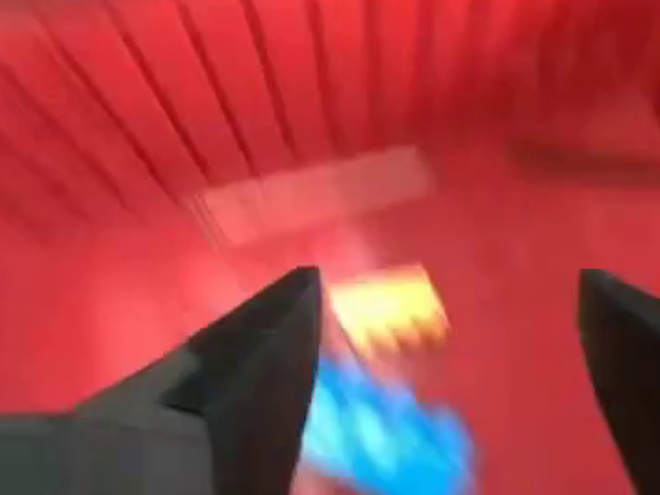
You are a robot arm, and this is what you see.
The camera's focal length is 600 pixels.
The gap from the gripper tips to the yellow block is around 30.7 cm.
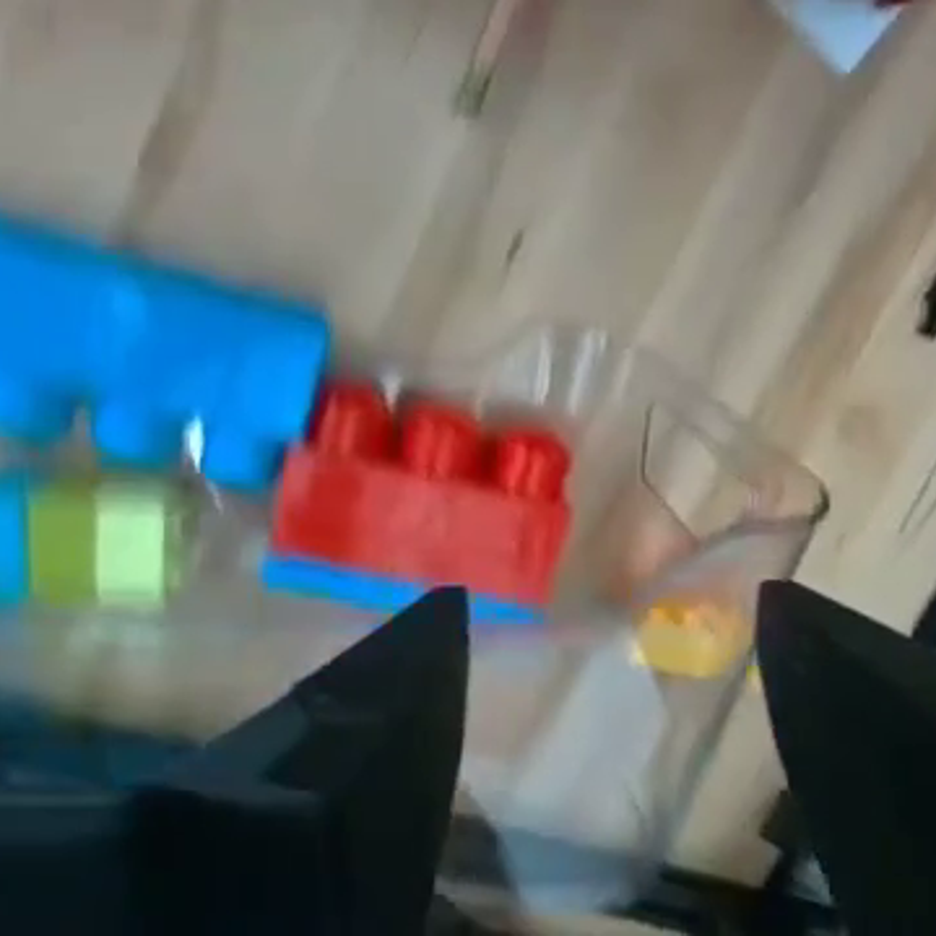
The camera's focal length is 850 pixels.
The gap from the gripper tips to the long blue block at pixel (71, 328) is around 19.9 cm.
